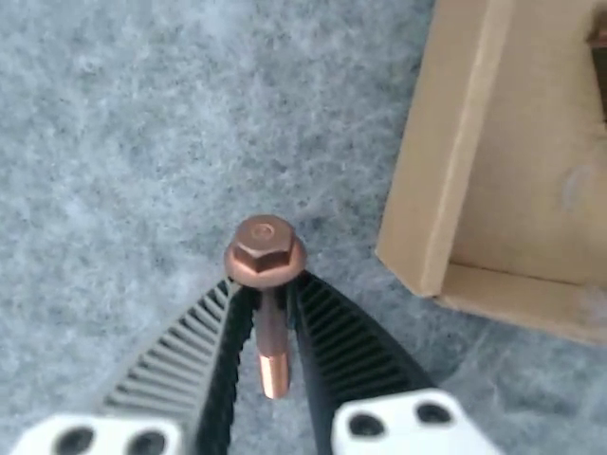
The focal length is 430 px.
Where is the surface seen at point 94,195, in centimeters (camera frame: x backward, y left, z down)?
(-12.5, 6.0, -0.9)

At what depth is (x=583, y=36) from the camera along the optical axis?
0.124 metres

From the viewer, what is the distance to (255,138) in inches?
4.92

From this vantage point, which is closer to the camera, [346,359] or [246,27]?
[346,359]

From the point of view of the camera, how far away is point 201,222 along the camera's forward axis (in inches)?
5.07

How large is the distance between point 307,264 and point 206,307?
3.9cm

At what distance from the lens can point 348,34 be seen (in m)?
0.122

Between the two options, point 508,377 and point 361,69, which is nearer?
point 361,69

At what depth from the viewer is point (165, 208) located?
0.127 meters

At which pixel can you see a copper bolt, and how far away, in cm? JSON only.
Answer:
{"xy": [268, 283], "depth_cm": 10.3}

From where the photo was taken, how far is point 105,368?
13.6cm

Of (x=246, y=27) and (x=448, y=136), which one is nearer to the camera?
(x=448, y=136)

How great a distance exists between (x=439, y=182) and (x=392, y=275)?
50 millimetres

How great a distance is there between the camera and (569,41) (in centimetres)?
12.4

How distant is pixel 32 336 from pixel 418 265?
118 mm

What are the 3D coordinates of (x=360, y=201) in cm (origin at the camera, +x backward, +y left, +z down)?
(-13.1, -1.8, -0.8)

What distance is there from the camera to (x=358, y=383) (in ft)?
0.270

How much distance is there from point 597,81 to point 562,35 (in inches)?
0.71

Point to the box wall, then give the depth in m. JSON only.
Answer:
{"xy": [455, 180], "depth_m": 0.090}
